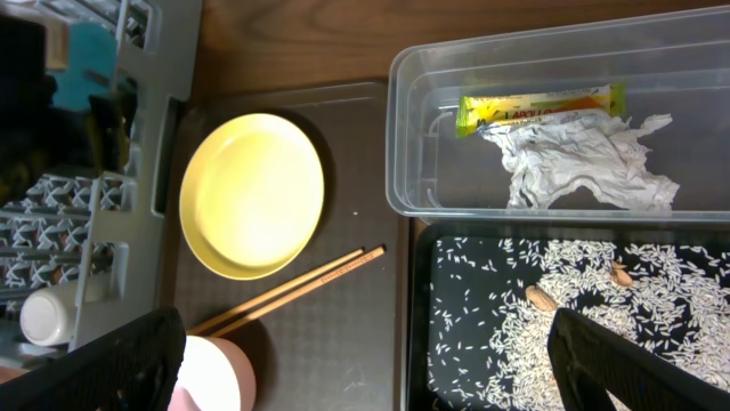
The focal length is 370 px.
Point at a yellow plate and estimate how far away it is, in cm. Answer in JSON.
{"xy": [252, 192], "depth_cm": 42.5}
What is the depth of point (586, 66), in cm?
30.6
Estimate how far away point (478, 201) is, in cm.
34.6
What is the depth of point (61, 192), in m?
0.51
